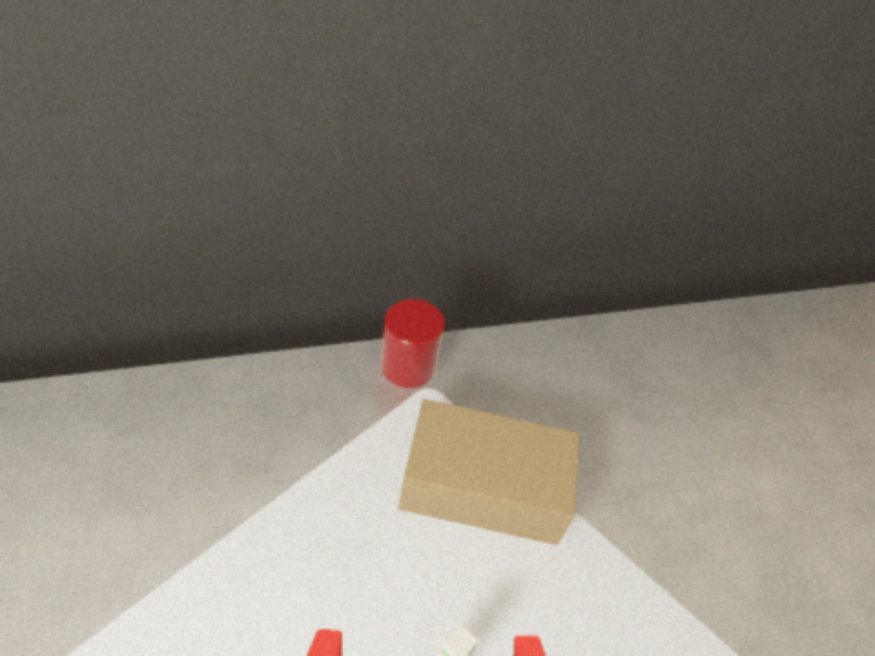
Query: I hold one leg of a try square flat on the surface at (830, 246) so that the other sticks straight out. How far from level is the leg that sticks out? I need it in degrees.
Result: 0
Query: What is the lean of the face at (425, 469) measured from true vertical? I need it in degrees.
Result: 90
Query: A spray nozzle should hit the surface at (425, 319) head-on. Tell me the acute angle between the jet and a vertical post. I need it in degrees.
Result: 0
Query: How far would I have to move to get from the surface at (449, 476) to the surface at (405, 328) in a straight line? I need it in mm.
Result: 145
